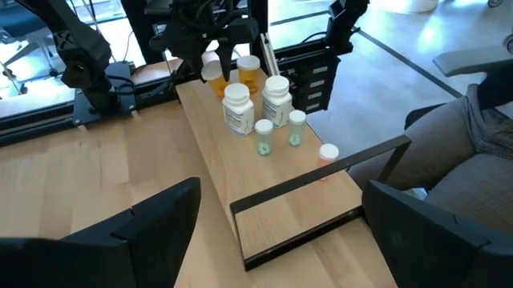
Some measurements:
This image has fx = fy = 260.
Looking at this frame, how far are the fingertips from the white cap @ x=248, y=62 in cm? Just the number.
43.4
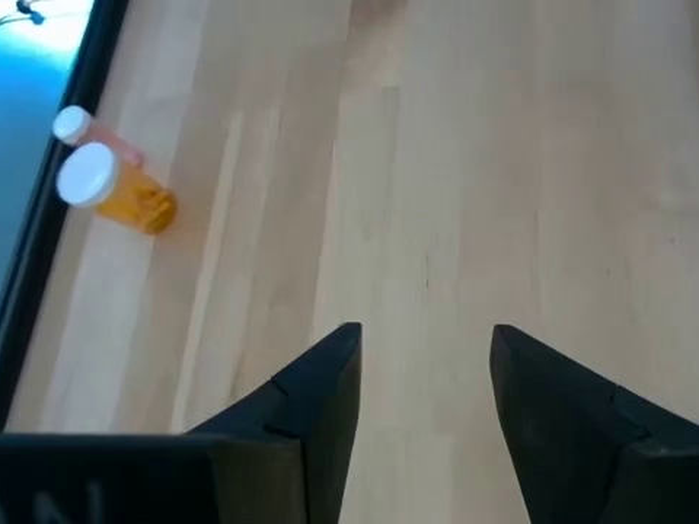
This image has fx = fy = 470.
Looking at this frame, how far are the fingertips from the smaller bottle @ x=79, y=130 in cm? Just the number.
34.3
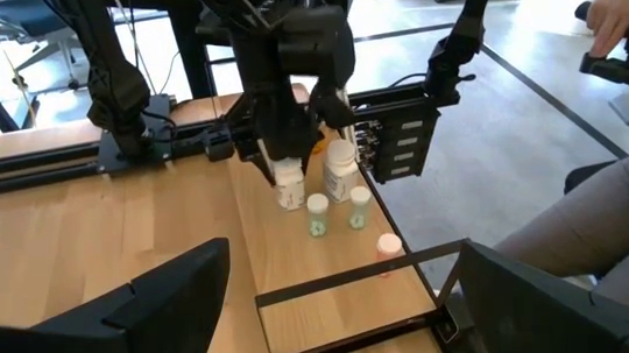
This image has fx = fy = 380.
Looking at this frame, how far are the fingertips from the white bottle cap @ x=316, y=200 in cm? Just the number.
36.3
